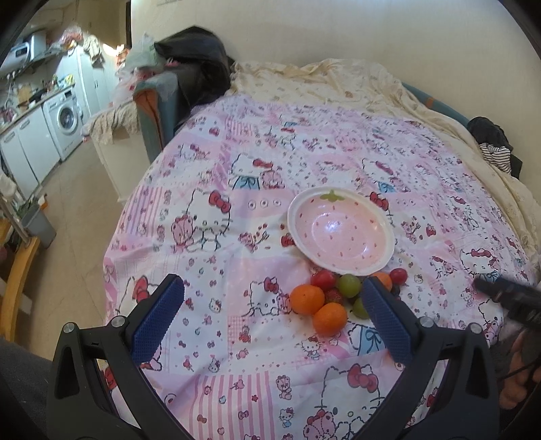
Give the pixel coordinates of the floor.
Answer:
(78,203)

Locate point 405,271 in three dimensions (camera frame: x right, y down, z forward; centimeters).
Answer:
(21.5, 8.7, 27.7)

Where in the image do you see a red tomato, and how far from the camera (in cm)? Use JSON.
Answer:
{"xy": [323, 279], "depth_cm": 26.5}

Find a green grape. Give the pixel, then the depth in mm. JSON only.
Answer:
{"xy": [349, 284], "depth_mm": 251}

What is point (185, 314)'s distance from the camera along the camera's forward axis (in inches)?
8.61

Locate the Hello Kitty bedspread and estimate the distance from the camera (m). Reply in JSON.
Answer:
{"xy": [237, 190], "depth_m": 0.377}

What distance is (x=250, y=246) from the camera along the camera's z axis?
31.6 cm

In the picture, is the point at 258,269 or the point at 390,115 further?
the point at 390,115

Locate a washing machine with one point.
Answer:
(64,125)

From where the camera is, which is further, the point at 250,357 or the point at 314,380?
the point at 250,357

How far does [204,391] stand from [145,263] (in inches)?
7.30

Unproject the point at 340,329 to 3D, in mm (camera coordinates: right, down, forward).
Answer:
(81, 132, 211)

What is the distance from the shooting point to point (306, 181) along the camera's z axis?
42.8cm

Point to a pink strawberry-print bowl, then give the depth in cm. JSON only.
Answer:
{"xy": [340, 230], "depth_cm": 36.5}

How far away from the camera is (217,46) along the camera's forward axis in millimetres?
916

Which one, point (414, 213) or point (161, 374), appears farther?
point (414, 213)

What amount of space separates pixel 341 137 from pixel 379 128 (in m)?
0.266

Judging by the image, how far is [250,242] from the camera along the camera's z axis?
32.5cm

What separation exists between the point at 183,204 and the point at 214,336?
22.1 centimetres

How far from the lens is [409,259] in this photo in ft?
1.002

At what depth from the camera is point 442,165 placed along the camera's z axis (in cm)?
56.8

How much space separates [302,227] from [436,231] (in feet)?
1.013

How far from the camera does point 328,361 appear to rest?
18.1 cm
